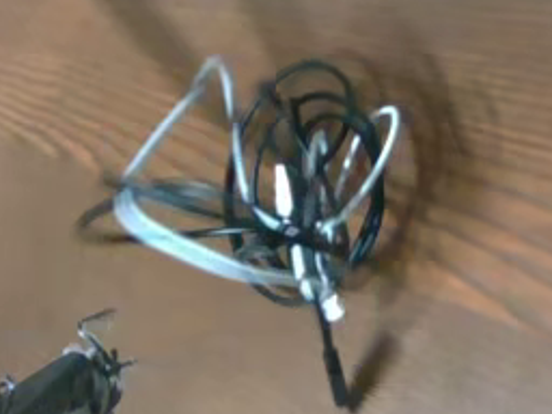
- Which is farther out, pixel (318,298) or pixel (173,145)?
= pixel (173,145)
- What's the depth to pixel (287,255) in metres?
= 0.372
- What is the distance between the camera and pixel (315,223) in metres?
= 0.360
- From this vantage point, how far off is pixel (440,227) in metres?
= 0.349
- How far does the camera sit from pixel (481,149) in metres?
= 0.348
